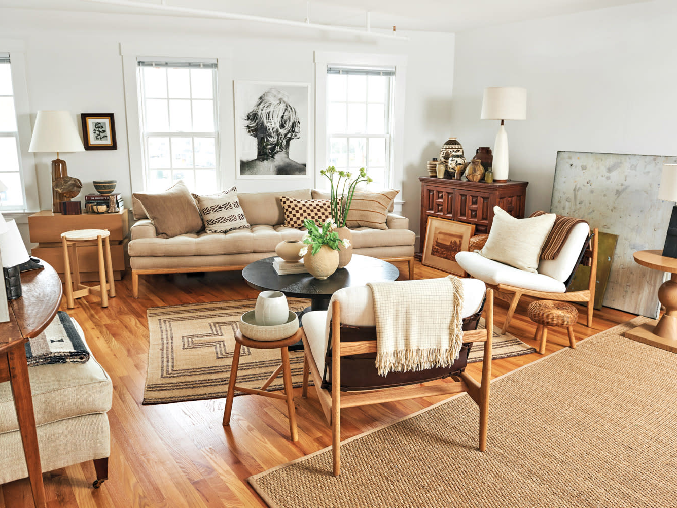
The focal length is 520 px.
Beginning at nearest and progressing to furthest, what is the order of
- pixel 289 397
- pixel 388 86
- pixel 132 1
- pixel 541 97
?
pixel 289 397 → pixel 132 1 → pixel 541 97 → pixel 388 86

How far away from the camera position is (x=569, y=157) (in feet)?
15.8

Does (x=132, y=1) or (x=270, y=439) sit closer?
(x=270, y=439)

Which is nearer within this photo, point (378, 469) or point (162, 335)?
point (378, 469)

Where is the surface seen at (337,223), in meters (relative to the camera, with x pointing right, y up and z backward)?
(0.00, 0.21, -3.60)

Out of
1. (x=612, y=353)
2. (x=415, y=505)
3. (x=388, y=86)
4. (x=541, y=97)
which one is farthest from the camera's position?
(x=388, y=86)

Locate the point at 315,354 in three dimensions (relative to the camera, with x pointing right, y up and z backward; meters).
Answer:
(-0.10, -0.45, -2.36)

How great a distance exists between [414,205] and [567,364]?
11.1 ft

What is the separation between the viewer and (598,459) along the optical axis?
234cm

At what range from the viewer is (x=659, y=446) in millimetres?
2444

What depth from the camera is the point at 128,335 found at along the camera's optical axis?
378cm

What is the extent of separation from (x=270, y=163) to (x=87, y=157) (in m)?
1.82

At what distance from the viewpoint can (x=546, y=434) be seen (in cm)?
255

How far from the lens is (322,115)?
19.2 feet

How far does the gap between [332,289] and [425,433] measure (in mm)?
987

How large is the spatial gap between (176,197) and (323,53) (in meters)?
2.26

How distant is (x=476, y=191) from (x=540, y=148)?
0.77m

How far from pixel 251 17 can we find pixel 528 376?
12.1 ft

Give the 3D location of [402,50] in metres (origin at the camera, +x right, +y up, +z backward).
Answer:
(0.74, 2.32, -5.96)

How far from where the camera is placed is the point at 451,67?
618 centimetres

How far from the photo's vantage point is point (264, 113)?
566 cm

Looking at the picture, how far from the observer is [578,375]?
10.5 ft

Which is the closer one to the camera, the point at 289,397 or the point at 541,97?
the point at 289,397
